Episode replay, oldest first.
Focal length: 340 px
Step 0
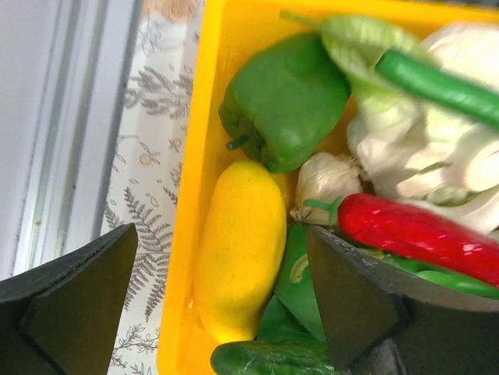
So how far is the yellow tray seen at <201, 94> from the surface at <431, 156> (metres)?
approx. 0.132 m
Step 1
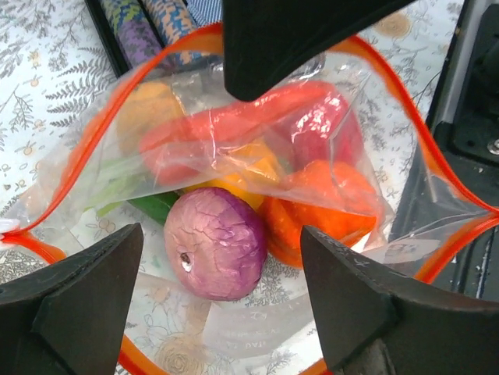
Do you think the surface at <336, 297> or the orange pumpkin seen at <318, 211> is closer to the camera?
the surface at <336, 297>
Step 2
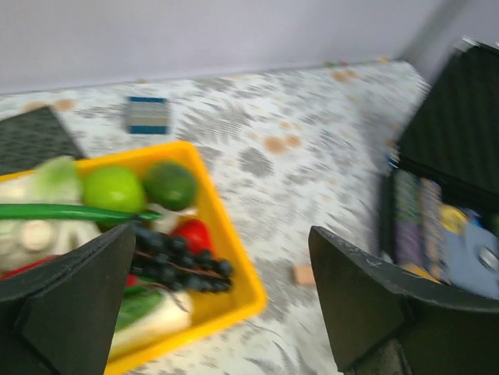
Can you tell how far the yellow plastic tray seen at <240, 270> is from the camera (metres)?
approx. 0.396 m
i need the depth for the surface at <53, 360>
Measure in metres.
approx. 0.078 m
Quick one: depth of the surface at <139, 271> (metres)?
approx. 0.337 m
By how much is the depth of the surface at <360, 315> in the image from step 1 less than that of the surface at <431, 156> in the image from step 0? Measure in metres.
0.098 m
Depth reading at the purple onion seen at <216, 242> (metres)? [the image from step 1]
approx. 0.188 m
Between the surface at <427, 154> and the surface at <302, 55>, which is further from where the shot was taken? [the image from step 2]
the surface at <302, 55>
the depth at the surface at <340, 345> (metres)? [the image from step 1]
approx. 0.102 m
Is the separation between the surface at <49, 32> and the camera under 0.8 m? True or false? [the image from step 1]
true
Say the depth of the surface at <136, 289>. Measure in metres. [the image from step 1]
approx. 0.272 m
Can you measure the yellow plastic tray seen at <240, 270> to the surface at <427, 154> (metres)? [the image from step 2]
approx. 0.417 m
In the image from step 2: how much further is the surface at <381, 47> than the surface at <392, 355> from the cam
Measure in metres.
approx. 0.769 m
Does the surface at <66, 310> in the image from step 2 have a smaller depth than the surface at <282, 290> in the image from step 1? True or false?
true
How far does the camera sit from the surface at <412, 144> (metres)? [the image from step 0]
approx. 0.191 m
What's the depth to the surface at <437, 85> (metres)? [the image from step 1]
approx. 0.357 m
